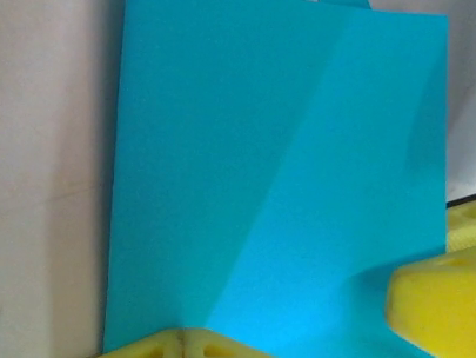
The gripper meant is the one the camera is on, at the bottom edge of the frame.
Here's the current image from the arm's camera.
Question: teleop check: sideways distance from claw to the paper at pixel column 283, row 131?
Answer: In the left-right direction, the paper at pixel column 283, row 131 is displaced from the claw by 20 millimeters right.

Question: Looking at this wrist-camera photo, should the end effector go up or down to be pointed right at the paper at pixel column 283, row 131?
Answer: Pointing the TCP at the paper at pixel column 283, row 131 means moving it in the image up.

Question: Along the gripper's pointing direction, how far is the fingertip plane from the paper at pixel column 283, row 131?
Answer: The remaining forward travel before the fingers are even with the paper at pixel column 283, row 131 is 18 millimeters.

